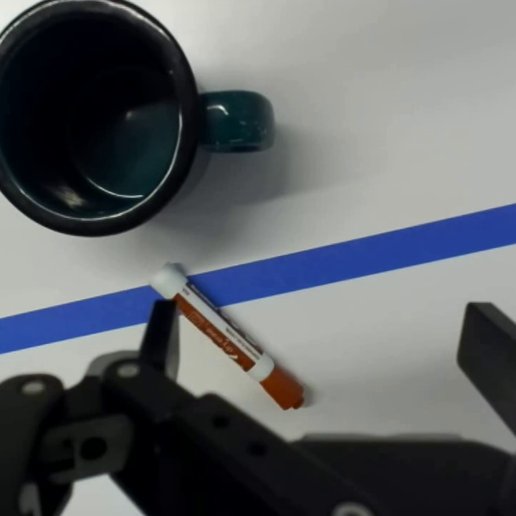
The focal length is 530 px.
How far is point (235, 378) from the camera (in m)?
0.343
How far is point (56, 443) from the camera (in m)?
0.104
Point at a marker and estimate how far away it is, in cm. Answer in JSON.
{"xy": [170, 282], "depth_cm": 33.1}
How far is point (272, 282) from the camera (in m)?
0.329
